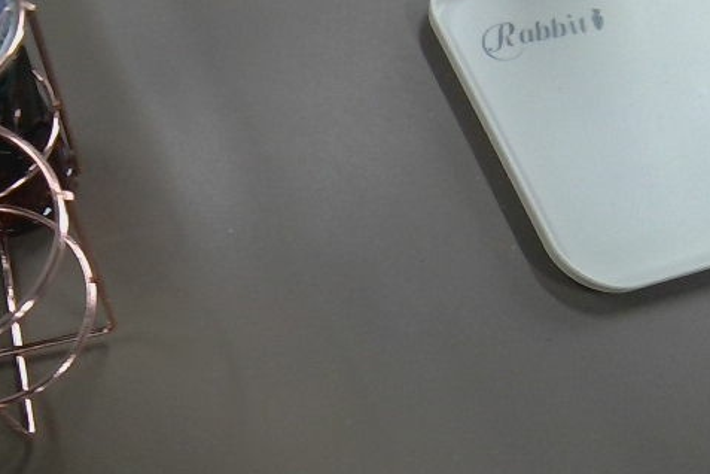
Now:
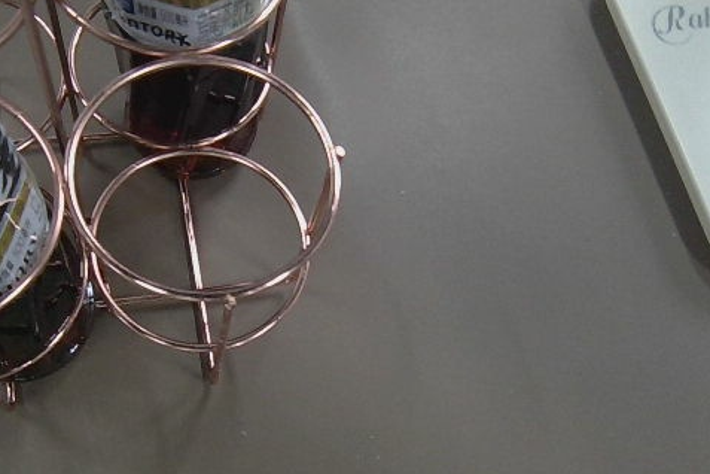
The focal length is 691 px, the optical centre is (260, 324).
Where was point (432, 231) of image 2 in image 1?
[262, 266]
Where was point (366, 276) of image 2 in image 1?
[195, 317]
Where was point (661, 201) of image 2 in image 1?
[498, 215]
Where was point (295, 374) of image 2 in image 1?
[120, 424]
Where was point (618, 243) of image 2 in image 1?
[454, 261]
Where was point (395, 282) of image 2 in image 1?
[224, 321]
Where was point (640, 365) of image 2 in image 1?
[482, 382]
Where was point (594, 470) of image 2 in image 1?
out of view
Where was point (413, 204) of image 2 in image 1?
[241, 241]
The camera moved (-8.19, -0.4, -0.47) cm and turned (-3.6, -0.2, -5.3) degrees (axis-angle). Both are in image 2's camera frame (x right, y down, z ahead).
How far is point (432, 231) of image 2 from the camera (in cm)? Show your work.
Same point in image 1: (262, 266)
Lens distortion: small
Corrected for the turn = (262, 266) rotated by (3.6, 0.2, 5.3) degrees = (272, 223)
Shift in x = 272 − 432 = -160 px
Pixels from centre = 272 − 260 = 12 px
Depth = (focal length × move right − pixels from centre × move ahead) ÷ shift = (691 × (-8.19) − 12 × (-0.47)) ÷ (-160) = (-5659.29 − (-5.64)) ÷ (-160) = -5653.65 ÷ (-160) = 35.3 cm
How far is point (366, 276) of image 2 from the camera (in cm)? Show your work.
Same point in image 1: (195, 317)
Lens distortion: small
Corrected for the turn = (195, 317) rotated by (3.6, 0.2, 5.3) degrees = (200, 268)
Shift in x = 200 − 366 = -166 px
Pixels from centre = 200 − 260 = -60 px
Depth = (focal length × move right − pixels from centre × move ahead) ÷ shift = (691 × (-8.19) − (-60) × (-0.47)) ÷ (-166) = (-5659.29 − 28.2) ÷ (-166) = -5687.49 ÷ (-166) = 34.3 cm
